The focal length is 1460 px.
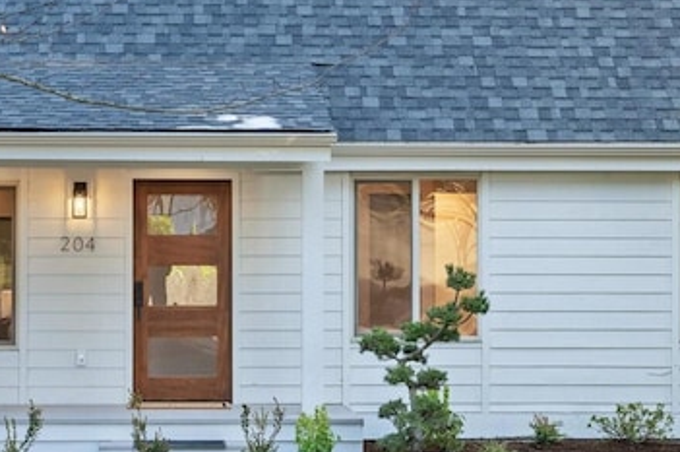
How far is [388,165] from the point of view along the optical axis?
14.3 meters

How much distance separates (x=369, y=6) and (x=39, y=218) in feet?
13.6

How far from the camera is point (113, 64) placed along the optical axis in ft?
47.0

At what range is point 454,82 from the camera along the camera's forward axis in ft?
48.7

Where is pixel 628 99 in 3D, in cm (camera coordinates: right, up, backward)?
(290, 126, -1492)

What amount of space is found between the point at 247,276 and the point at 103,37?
2901 millimetres

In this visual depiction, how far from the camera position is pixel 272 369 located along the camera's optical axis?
14.3m

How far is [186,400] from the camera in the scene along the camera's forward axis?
14.2 meters

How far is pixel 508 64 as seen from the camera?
15.1m

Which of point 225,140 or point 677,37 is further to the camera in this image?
point 677,37

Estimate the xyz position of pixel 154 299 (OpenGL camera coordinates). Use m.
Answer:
(-1.83, -0.72, -14.29)

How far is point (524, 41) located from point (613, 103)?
3.95ft

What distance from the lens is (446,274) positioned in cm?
1452

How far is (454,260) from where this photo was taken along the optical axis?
14.7 metres

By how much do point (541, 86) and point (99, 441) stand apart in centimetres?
578

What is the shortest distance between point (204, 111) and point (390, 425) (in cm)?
581

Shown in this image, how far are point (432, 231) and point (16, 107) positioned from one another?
4.32m

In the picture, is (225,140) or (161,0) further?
(161,0)

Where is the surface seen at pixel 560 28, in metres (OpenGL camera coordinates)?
(2.33, 2.08, -15.63)

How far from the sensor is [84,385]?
14083mm
